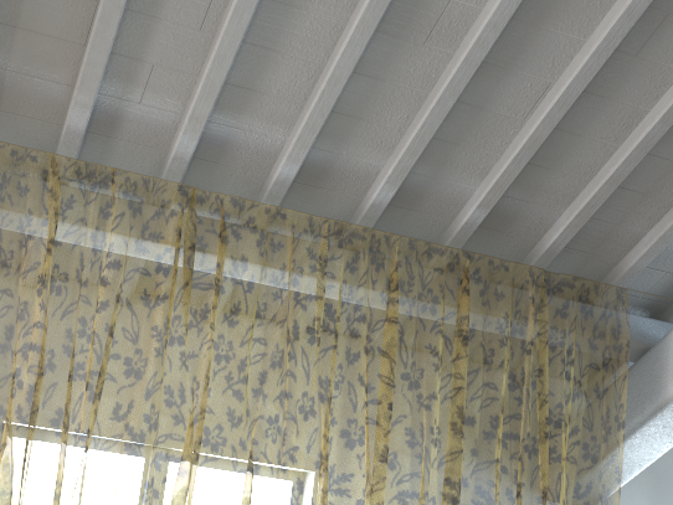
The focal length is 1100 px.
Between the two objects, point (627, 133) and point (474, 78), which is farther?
point (627, 133)

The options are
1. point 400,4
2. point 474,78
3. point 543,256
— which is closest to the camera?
point 400,4

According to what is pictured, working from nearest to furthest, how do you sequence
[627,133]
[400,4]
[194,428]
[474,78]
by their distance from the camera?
1. [400,4]
2. [474,78]
3. [627,133]
4. [194,428]

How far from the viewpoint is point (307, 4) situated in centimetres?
392

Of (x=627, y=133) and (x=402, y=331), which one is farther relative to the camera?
(x=402, y=331)

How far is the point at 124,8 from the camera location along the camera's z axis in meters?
3.88

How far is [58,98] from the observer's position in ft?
13.7

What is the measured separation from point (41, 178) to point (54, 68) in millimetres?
6454

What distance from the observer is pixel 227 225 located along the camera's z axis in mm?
10166

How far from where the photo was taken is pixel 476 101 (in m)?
4.32

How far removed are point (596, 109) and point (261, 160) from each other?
1326mm

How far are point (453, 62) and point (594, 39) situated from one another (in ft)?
1.65

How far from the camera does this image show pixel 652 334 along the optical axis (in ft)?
17.3

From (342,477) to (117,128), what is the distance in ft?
20.2

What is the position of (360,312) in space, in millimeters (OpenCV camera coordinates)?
(226, 563, 10396)

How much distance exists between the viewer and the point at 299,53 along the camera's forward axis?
13.4 ft

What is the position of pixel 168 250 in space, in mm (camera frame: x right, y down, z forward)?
(-1531, -23, 9969)

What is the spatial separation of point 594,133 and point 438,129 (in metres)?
0.62

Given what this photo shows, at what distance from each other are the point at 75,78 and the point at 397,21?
3.95 ft

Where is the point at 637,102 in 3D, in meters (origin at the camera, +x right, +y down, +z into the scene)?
(1.16, -0.57, 4.38)

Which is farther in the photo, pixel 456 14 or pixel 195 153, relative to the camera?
pixel 195 153

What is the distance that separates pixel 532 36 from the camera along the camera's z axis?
4102 millimetres

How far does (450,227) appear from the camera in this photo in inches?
191
